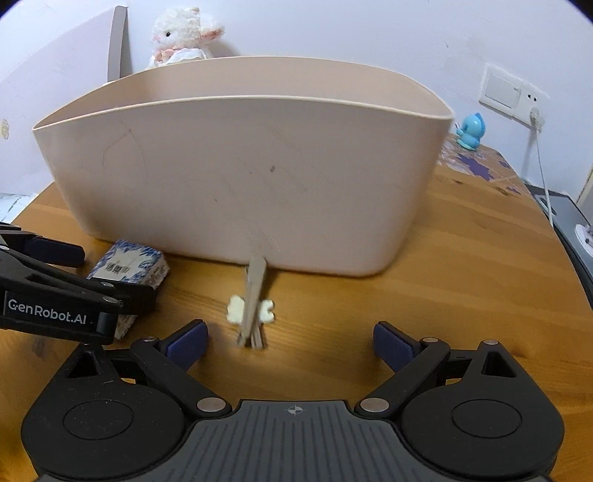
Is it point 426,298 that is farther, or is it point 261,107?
point 426,298

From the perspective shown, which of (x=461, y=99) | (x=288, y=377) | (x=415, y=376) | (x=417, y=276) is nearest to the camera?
(x=415, y=376)

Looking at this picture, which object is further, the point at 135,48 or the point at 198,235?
the point at 135,48

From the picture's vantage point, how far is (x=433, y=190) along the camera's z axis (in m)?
0.281

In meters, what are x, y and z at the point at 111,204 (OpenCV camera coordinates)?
(-0.122, -0.038, 0.155)

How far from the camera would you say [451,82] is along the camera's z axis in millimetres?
385

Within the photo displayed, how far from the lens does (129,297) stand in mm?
134

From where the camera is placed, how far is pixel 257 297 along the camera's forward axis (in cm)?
16.5

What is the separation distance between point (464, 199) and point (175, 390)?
334 millimetres

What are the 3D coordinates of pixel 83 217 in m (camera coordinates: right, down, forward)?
(-0.171, -0.035, 0.177)

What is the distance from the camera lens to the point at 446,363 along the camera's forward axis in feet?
0.261

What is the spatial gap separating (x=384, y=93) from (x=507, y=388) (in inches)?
10.75

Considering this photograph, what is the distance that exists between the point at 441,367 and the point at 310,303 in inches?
4.13

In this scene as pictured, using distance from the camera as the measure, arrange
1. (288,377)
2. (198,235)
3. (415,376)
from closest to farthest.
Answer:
(415,376) → (288,377) → (198,235)

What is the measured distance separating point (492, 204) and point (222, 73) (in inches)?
14.09

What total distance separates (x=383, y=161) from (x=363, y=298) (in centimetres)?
9.6

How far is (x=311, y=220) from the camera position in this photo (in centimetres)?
14.4

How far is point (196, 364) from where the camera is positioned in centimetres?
14.2

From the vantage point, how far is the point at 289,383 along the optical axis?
138 mm

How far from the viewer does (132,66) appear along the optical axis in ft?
1.568

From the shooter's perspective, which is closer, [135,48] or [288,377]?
[288,377]

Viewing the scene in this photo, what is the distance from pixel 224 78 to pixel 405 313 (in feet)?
0.969

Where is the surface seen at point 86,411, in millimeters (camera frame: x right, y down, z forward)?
(-48, 35, 44)
